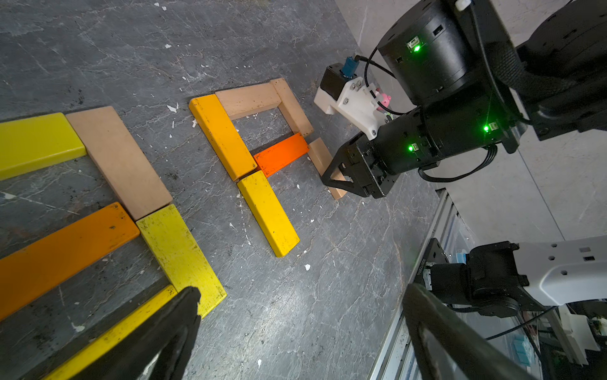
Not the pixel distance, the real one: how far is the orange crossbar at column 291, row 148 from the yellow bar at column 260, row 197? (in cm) ~8.4 centimeters
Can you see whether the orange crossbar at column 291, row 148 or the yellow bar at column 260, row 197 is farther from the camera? the orange crossbar
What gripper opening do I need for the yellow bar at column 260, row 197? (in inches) ~1.2 inches
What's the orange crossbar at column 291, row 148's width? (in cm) ~2.9 centimeters
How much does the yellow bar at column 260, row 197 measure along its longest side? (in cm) ~8.9 centimeters
